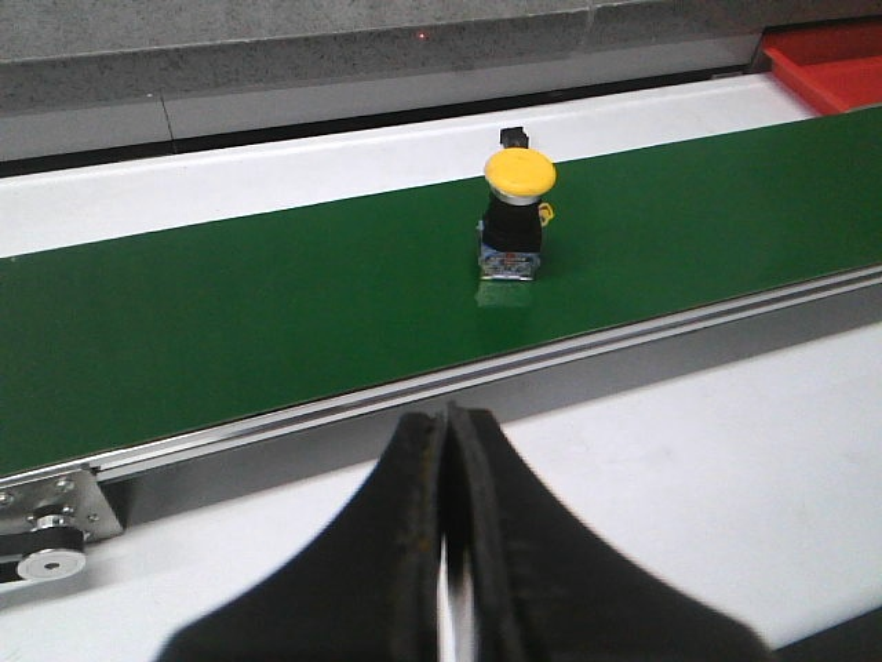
Which horizontal direction in the frame leads the red tray at 828,62 to the yellow button? Return JSON.
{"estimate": "left"}
The red tray at 828,62 is the goal; which way does the yellow button move relative to the camera: farther or closer? Return JSON.
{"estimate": "farther"}
Is the yellow button more than 0.09m in width? Return JSON.
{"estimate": false}
